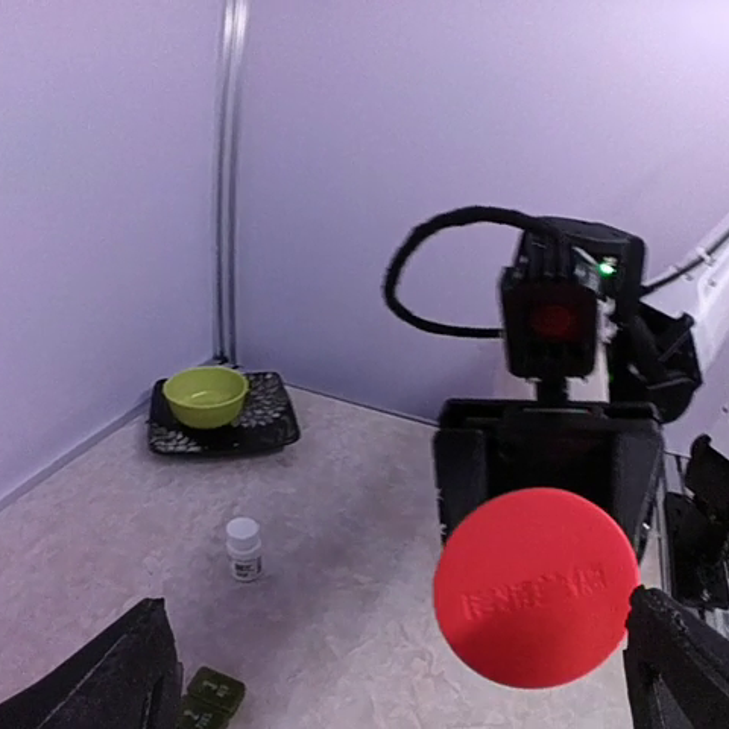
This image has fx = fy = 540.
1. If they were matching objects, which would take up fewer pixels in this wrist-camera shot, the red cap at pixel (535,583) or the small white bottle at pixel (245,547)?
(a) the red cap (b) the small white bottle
(b) the small white bottle
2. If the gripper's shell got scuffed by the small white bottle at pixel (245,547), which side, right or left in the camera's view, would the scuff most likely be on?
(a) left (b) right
(a) left
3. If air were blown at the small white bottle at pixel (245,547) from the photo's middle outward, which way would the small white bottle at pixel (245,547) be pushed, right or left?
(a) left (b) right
(a) left
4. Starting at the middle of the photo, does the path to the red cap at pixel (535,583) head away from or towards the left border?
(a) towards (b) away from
(b) away from
